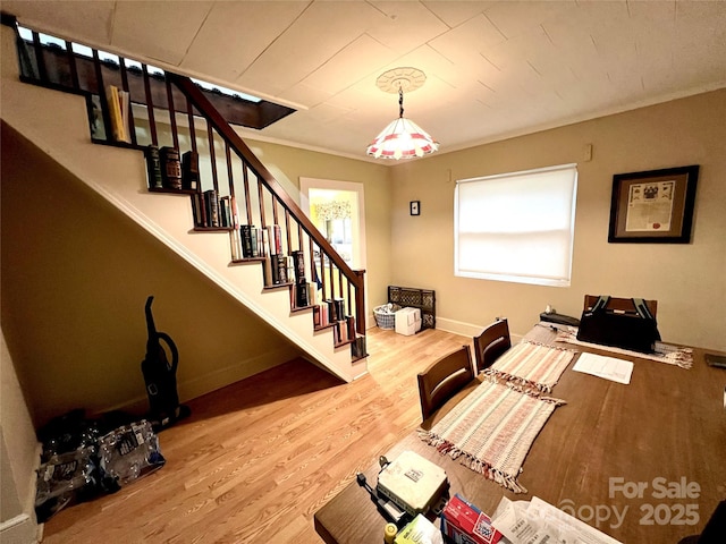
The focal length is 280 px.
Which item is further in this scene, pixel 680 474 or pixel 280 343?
pixel 280 343

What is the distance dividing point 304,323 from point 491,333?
4.45 ft

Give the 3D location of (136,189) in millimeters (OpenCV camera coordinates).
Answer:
(-1200, -436, 1489)

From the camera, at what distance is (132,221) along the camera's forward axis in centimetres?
157

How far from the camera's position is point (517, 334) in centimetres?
309

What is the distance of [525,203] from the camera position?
9.59ft

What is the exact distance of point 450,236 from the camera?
3488 mm

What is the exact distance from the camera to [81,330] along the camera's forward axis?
1.94 m

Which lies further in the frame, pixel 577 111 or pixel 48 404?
pixel 577 111

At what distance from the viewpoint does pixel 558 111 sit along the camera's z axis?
236 centimetres

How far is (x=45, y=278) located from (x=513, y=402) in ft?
9.04

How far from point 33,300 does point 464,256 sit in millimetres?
3756

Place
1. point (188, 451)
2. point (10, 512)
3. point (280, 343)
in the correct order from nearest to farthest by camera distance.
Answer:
point (10, 512) < point (188, 451) < point (280, 343)

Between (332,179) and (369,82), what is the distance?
1582mm

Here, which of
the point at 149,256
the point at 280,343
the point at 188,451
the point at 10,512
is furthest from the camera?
the point at 280,343

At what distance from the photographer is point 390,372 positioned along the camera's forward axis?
2715mm

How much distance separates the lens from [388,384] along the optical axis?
98.3 inches

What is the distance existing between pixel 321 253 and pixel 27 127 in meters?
1.68

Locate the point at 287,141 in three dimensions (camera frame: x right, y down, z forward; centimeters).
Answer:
(-77, -134, 287)

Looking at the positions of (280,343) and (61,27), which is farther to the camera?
(280,343)

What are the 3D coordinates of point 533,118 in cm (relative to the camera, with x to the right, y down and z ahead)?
(152, -137, 249)

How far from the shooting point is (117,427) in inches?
73.0

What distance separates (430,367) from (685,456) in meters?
0.74
